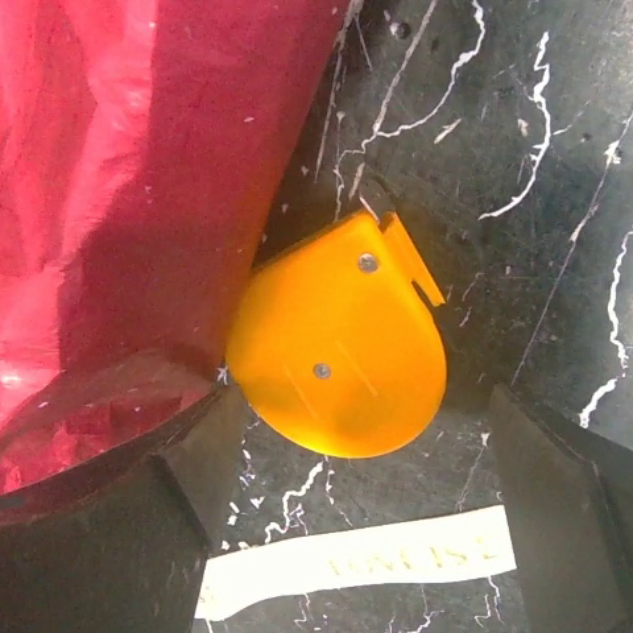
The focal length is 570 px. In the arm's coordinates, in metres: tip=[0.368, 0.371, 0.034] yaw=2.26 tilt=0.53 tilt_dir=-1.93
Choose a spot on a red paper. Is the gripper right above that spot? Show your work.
Red paper: at (57, 137)
Where the gripper would land: (344, 390)
Offset right in the picture: about -0.033 m
Offset up in the picture: about 0.067 m
Picture right, in the arm's axes = (cos(yaw), sin(yaw)) = (cos(2.26), sin(2.26)) = (-0.636, 0.772)
Picture up, in the arm's axes = (-sin(yaw), cos(yaw)) = (-0.772, -0.636)
Move = offset right * picture right + offset up * picture up = -0.033 * (-0.636, 0.772) + 0.067 * (-0.772, -0.636) = (-0.031, -0.068) m
Target = tip + move = (0.368, 0.371) + (-0.031, -0.068) = (0.337, 0.303) m
Length of the move = sqrt((-0.031)^2 + (-0.068)^2) = 0.075 m
Lined up (within 0.02 m)? 0.075 >= 0.02, so no
